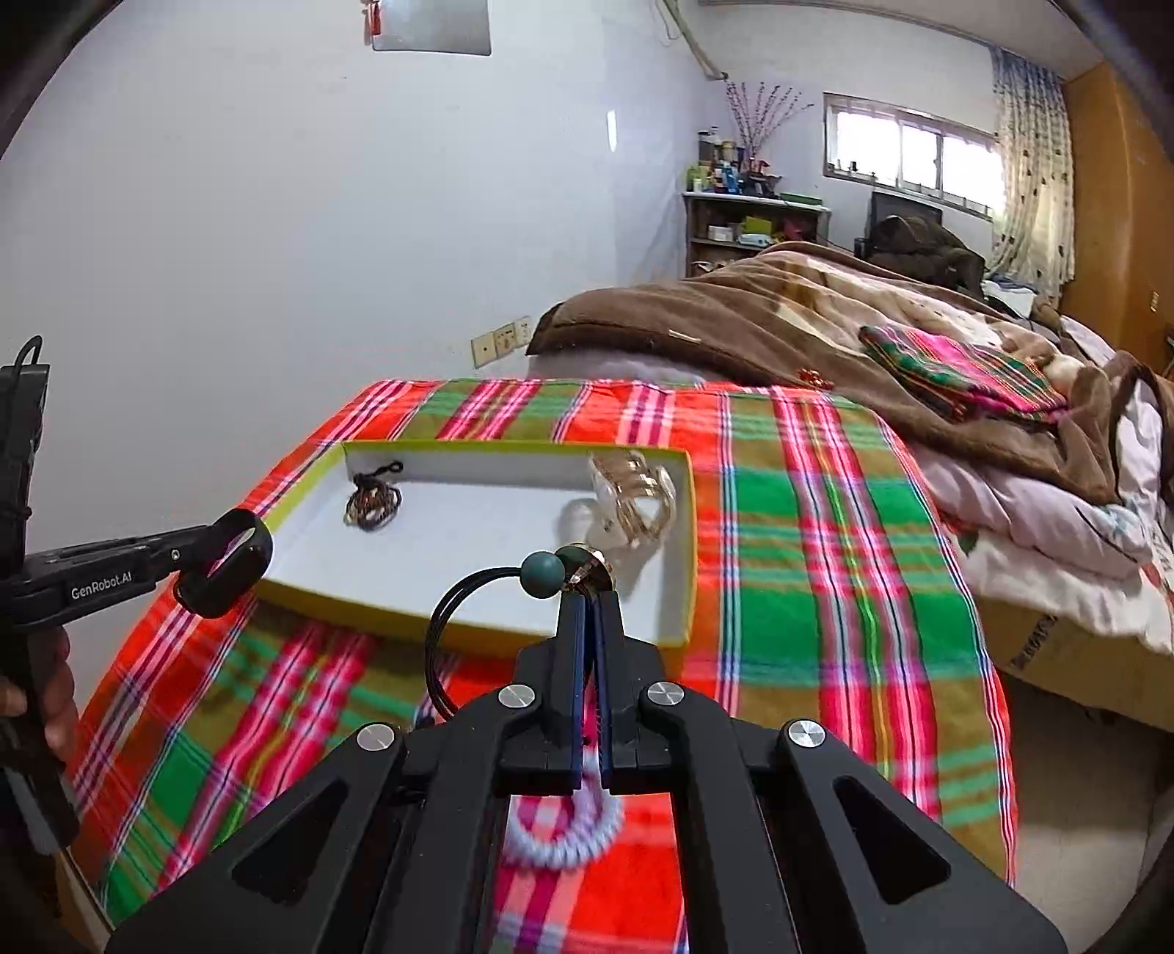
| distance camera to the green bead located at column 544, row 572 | 5 in |
